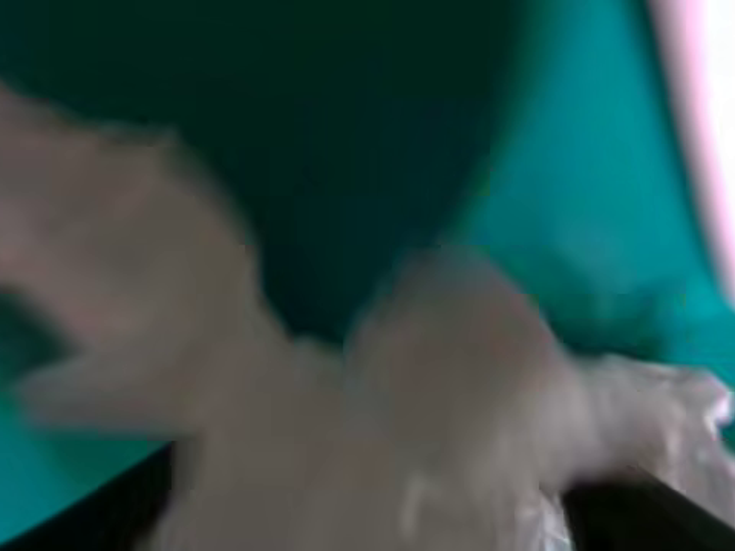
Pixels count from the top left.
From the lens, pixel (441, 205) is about 7.6cm away.
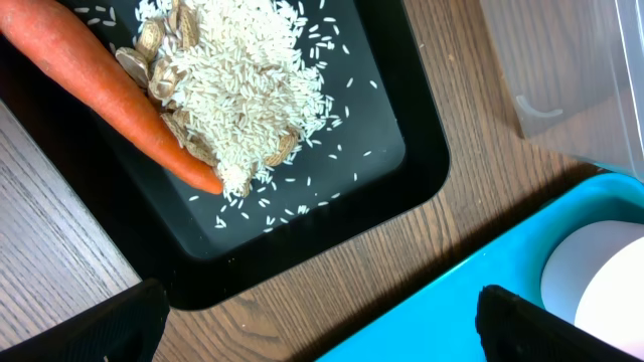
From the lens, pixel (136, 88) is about 17.1cm away.
